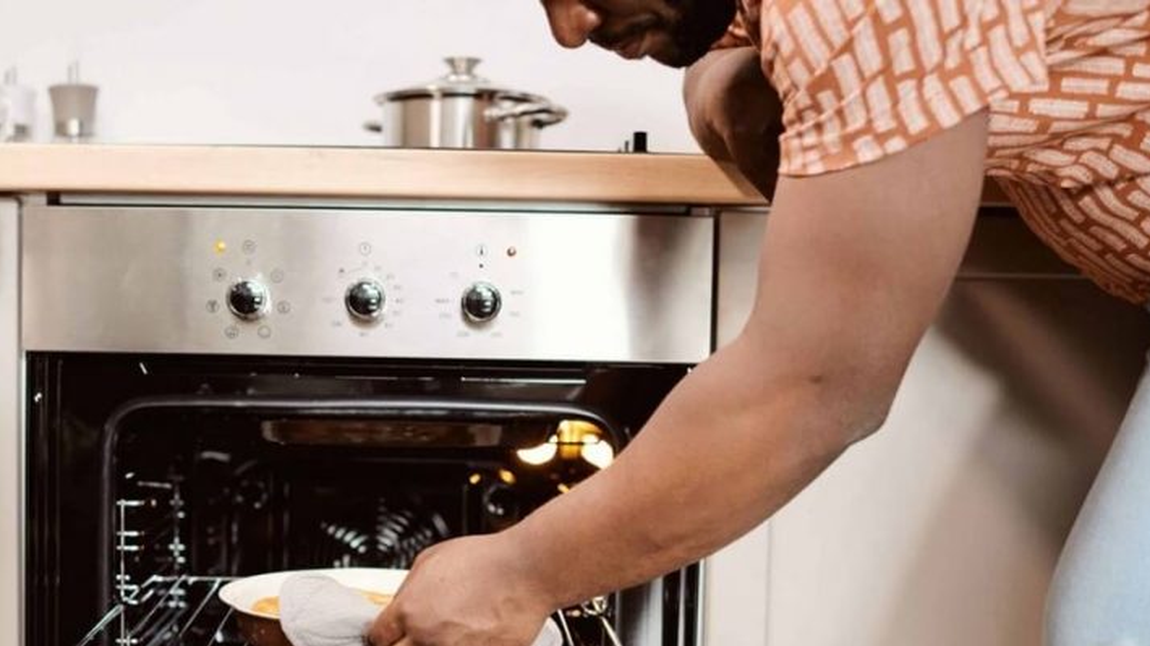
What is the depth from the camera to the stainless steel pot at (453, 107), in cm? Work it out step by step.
Edge pixels: (375, 104), (565, 109)
True size across the view ≈ 20.8 cm
Apparent size = √((565 - 375)² + (109 - 104)²) = 190 px
Focal length ≈ 1380 px
Distance from the camera = focal length · true size / apparent size = 1380 · 20.8 / 190 = 151.1 cm
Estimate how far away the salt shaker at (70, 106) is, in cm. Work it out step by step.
Edge pixels: (73, 60), (73, 142)
True size across the view ≈ 9.8 cm
Apparent size = 142 - 60 = 82 px
Distance from the camera = focal length · true size / apparent size = 1380 · 9.8 / 82 = 164.9 cm
